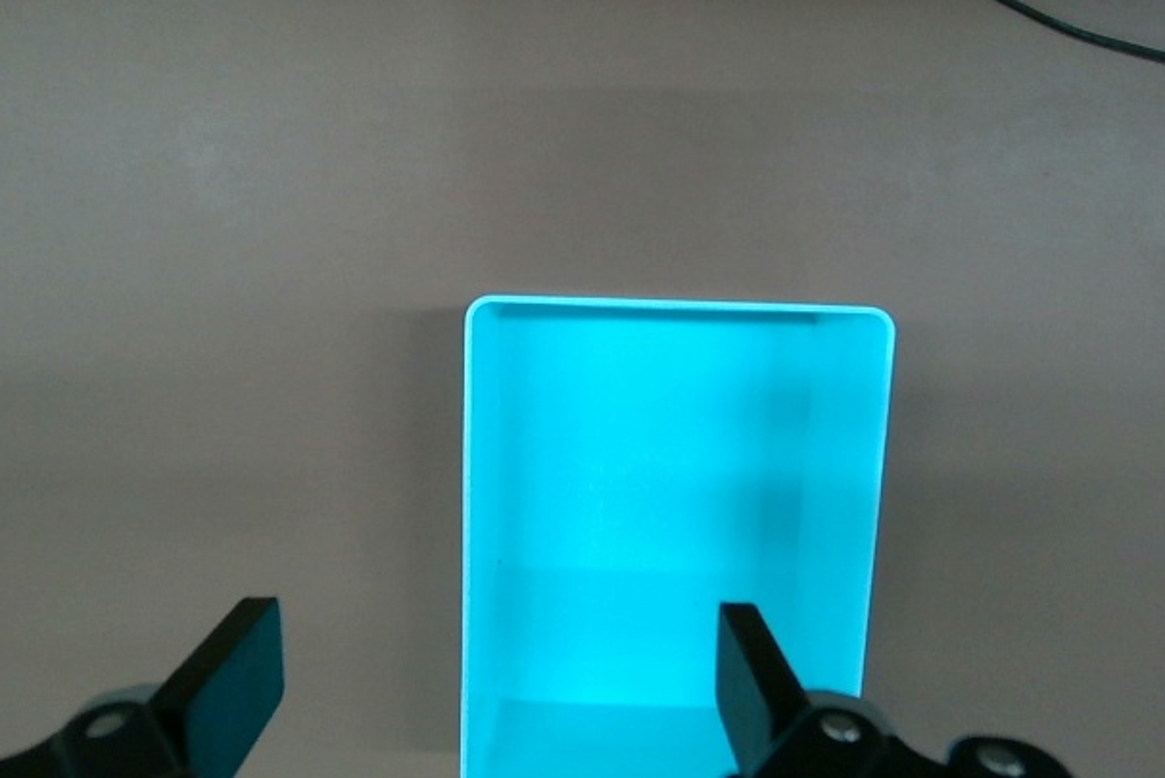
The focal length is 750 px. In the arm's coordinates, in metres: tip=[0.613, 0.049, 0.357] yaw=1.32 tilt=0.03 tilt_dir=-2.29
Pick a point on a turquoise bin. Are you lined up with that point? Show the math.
Turquoise bin: pixel (676, 458)
Spot straight below the gripper: (547, 379)
Offset right in the picture ≈ 0.091 m
Offset up in the picture ≈ -0.057 m
Picture right, in the arm's axes = (cos(yaw), sin(yaw)) = (cos(1.32), sin(1.32)) = (0.248, 0.969)
Picture up, in the arm's axes = (-sin(yaw), cos(yaw)) = (-0.969, 0.248)
Move = offset right × picture right + offset up × picture up = 0.091 × (0.248, 0.969) + (-0.057) × (-0.969, 0.248) = (0.078, 0.074) m
New position = tip + move = (0.613, 0.049) + (0.078, 0.074) = (0.691, 0.123) m
Length of the move = √(0.078² + 0.074²) = 0.108 m
Lined up (within 0.02 m)? 0.108 ≥ 0.02, so no
